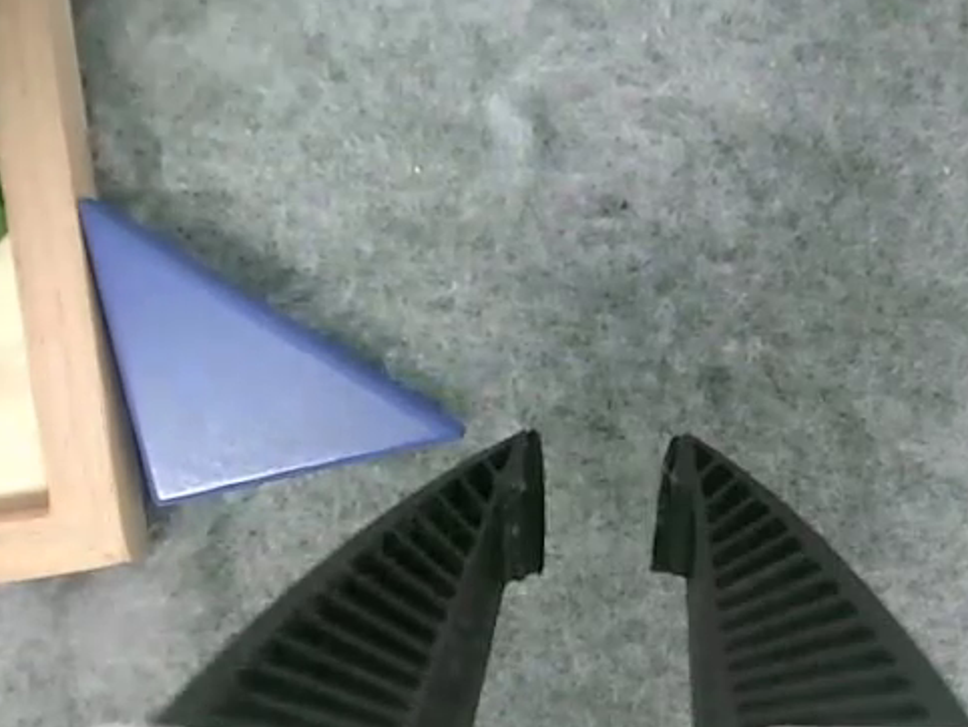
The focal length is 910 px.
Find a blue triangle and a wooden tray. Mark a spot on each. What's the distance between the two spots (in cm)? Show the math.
Blue triangle: at (237, 396), depth ~ 14.0 cm
Wooden tray: at (45, 503), depth ~ 14.3 cm
Gap across the image ~ 3.5 cm
Depth gap = 14.3 - 14.0 = 0.3 cm
Straight-line distance = sqrt(gap across the image**2 + depth gap**2) = sqrt(3.5**2 + 0.3**2) = 3.5 cm
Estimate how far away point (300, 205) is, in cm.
15.1
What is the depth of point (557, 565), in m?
0.151
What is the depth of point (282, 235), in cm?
15.0
